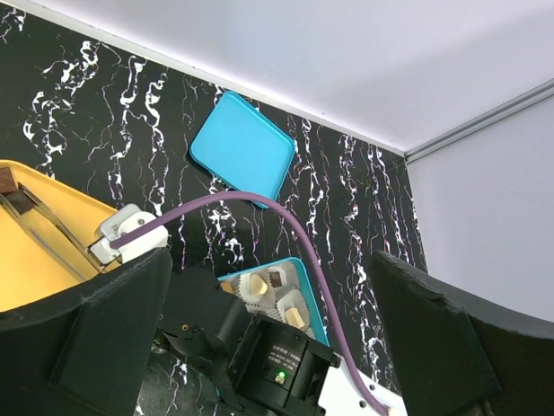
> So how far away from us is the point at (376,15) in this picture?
24 inches
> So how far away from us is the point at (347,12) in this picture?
23 inches
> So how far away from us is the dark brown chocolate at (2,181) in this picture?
16 inches
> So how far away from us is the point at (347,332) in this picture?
27 inches
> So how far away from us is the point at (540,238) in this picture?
30 inches
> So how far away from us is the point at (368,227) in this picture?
32 inches
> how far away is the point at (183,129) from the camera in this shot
24 inches
